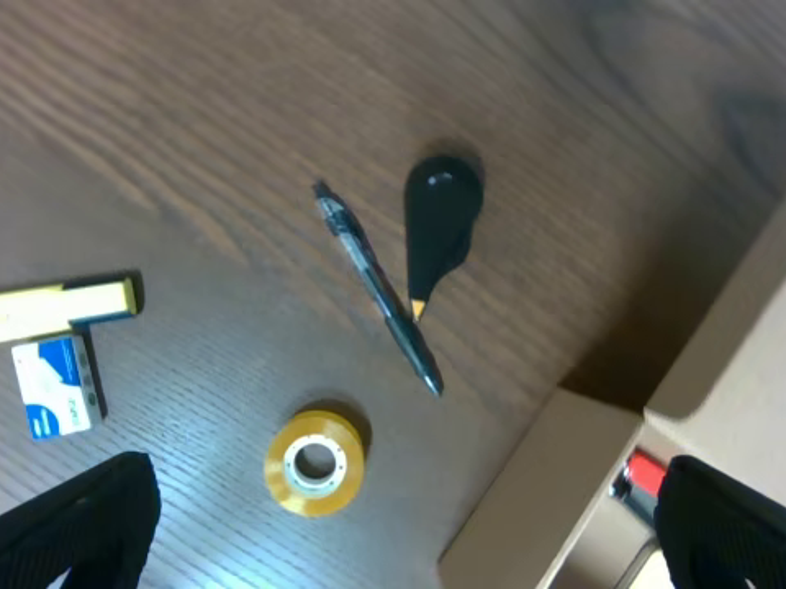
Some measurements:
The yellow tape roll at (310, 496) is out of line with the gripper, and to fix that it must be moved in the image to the right.
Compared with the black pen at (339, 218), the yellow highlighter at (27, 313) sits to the left in the photo.
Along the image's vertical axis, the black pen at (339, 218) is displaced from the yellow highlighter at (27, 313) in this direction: up.
